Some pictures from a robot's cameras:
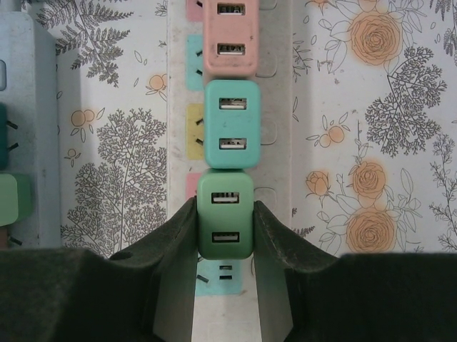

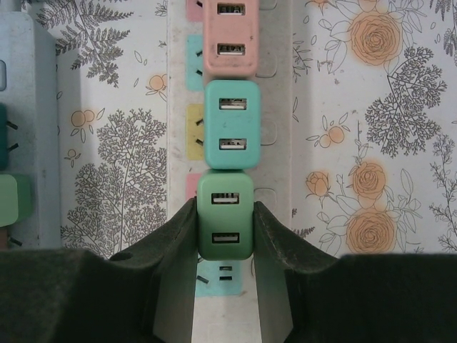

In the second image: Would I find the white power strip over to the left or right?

Left.

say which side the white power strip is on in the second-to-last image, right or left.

Left.

